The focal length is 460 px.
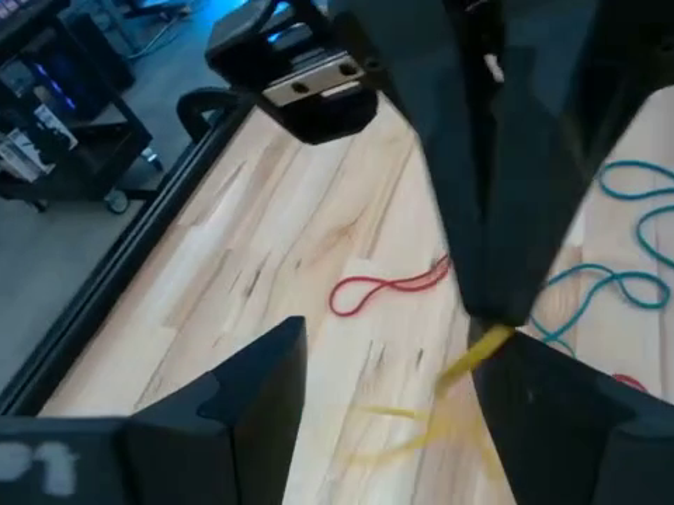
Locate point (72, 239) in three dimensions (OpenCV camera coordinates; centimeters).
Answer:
(-129.9, -6.5, 225.9)

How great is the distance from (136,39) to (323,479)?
155.24 inches

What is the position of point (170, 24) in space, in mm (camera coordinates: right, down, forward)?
(-1349, -1853, 3727)

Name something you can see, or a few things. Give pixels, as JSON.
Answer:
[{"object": "short strand", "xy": [476, 355]}]

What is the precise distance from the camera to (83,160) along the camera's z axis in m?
2.220

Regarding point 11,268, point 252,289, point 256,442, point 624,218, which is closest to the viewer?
point 256,442

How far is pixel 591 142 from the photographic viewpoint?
0.093 metres

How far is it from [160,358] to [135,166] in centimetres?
226.3

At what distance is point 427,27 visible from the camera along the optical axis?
0.312 feet

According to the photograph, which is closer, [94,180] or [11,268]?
[94,180]

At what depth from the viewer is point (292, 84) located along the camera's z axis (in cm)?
15.1

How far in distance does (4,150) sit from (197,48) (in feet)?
5.176

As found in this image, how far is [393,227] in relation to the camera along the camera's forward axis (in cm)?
38.8

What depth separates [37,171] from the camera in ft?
7.421

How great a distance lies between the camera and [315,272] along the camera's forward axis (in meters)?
0.385

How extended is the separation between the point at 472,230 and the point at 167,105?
119.51 inches

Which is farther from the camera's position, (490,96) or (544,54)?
(490,96)

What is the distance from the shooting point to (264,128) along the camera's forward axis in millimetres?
569
